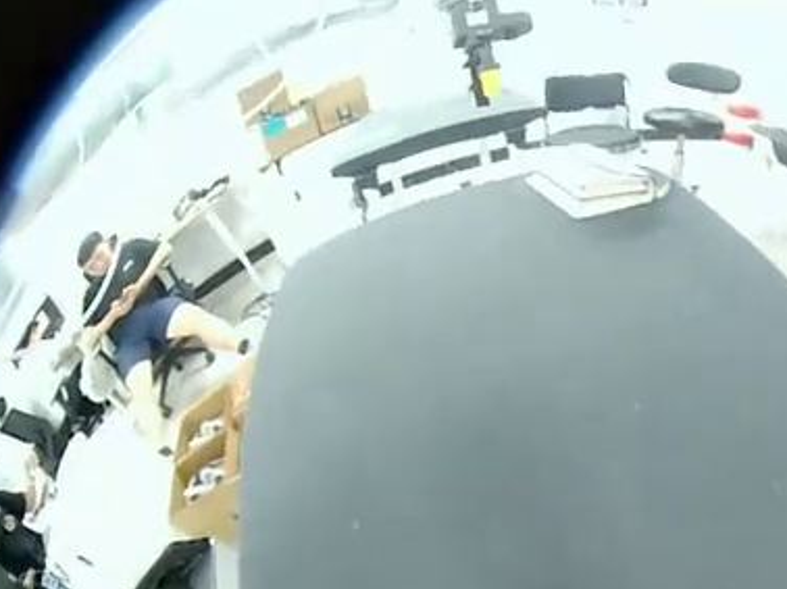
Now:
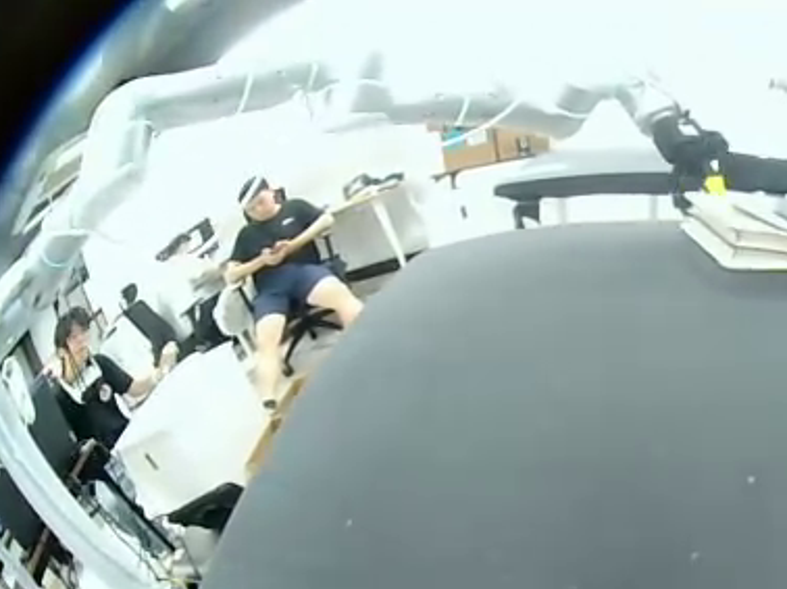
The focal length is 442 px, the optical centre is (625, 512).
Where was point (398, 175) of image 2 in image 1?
[224, 179]
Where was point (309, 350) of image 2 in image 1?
[180, 382]
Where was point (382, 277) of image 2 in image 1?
[229, 285]
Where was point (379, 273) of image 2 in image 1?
[225, 280]
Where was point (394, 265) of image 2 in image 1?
[237, 267]
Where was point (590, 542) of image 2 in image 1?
[540, 476]
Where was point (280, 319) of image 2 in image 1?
[146, 365]
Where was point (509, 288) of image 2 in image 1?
[392, 282]
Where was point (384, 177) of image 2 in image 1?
[210, 186]
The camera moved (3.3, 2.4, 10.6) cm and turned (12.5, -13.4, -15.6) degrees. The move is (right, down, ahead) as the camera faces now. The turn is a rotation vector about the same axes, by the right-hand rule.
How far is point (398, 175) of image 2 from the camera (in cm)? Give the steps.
In image 1: (224, 179)
Lens distortion: too large to triangulate
Depth ~ 182.4 cm
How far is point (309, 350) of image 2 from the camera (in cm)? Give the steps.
In image 1: (180, 382)
Lens distortion: too large to triangulate
Depth ~ 204.3 cm
